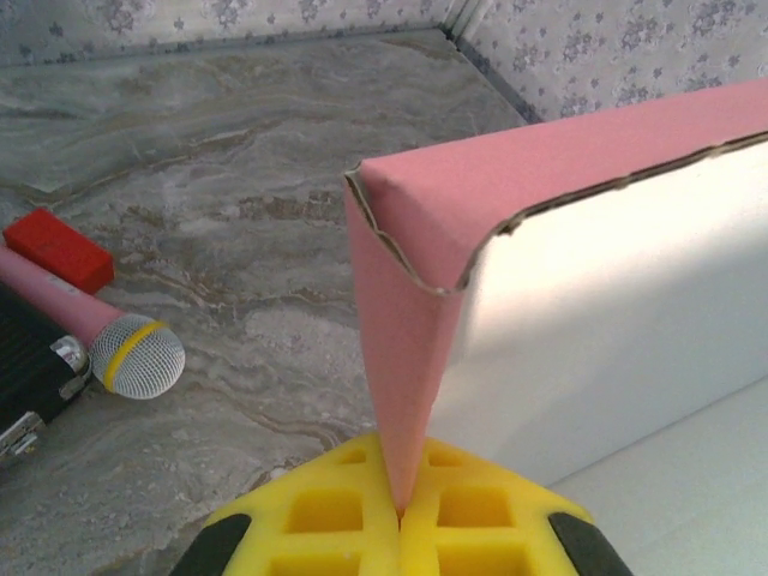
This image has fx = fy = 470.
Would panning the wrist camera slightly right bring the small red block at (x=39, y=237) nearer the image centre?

No

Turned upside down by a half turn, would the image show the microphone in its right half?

Yes

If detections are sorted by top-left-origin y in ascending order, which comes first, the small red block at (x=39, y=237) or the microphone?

The small red block

